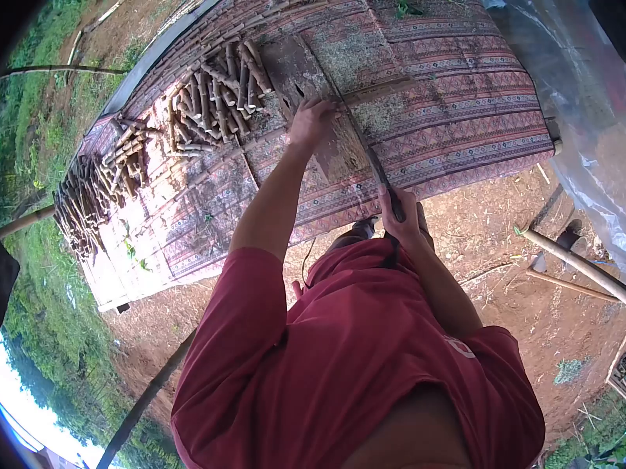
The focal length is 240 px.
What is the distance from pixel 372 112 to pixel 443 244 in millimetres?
1058

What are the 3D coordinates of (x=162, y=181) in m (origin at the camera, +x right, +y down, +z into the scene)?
(-0.495, -0.173, 0.661)

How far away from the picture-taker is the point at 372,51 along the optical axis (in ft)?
1.50

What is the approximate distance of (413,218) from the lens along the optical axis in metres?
0.44

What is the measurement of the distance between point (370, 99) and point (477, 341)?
0.54 meters

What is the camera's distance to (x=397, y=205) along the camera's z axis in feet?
1.41

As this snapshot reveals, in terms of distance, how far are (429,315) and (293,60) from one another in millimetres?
621

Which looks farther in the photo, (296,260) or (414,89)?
(296,260)

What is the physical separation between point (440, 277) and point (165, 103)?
0.89 metres

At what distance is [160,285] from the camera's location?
0.79 metres

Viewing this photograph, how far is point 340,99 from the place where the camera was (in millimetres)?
497

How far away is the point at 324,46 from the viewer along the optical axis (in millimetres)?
470

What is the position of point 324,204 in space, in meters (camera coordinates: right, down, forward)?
(0.029, -0.075, 0.611)

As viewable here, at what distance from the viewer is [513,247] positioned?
1.19 meters

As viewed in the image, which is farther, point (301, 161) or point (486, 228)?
point (486, 228)

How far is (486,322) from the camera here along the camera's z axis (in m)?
1.31

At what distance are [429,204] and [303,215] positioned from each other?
0.92 metres

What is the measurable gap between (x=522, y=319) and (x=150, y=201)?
2337 mm

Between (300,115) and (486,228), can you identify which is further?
(486,228)

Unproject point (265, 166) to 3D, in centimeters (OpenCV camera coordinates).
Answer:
(-12.7, -17.8, 60.7)

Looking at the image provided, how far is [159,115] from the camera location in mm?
604
